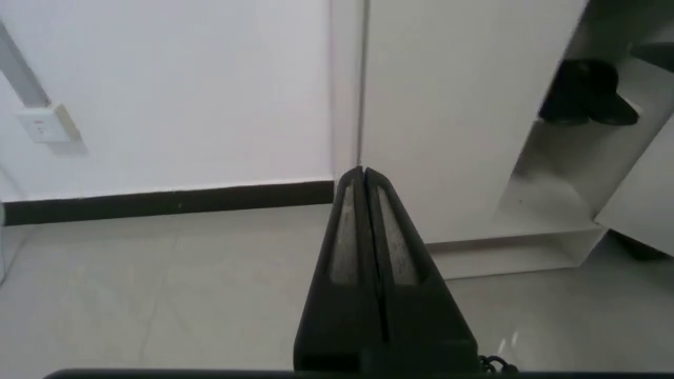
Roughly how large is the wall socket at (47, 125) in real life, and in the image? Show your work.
Real size: about 5.6 cm
Opposite edges: (45, 108), (49, 142)
Size in pixels = sqrt((49 - 45)^2 + (142 - 108)^2) = 34 px
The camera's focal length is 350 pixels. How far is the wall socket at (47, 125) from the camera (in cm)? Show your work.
Distance from the camera = focal length * real size / size in pixels = 350 * 5.6 / 34 = 57.6 cm
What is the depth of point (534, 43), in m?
0.345
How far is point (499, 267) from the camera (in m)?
0.610
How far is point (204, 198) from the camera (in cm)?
66.7
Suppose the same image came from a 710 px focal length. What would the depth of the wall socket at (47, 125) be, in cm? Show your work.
Distance from the camera = focal length * real size / size in pixels = 710 * 5.6 / 34 = 116.9 cm
